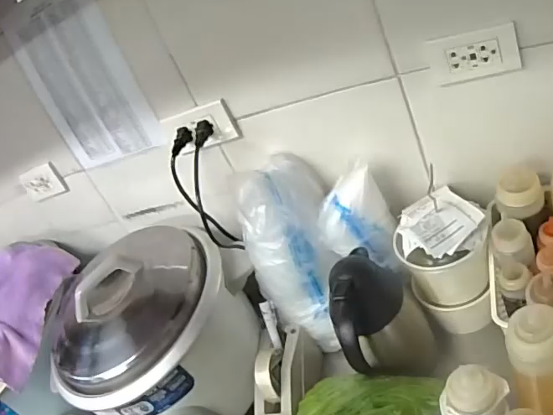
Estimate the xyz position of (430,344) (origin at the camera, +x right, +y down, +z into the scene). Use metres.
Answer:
(0.223, 0.207, 0.728)

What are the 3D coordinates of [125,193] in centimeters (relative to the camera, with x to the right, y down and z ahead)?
(-37.2, -3.2, 121.7)

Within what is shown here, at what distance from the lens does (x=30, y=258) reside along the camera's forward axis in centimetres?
88.9

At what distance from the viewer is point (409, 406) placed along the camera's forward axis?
60.1 cm

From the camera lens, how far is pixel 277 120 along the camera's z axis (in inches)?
30.34

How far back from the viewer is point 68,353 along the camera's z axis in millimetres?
781

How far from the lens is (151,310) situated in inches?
29.92

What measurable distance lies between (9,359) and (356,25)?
761 millimetres

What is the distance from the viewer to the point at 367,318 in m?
0.659

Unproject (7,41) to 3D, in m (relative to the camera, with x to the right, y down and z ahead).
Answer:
(-0.480, -0.262, 0.758)

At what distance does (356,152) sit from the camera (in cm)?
76.9

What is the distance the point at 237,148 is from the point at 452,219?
1.173ft

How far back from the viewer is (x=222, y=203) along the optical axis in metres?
0.887

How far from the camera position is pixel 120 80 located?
786 mm
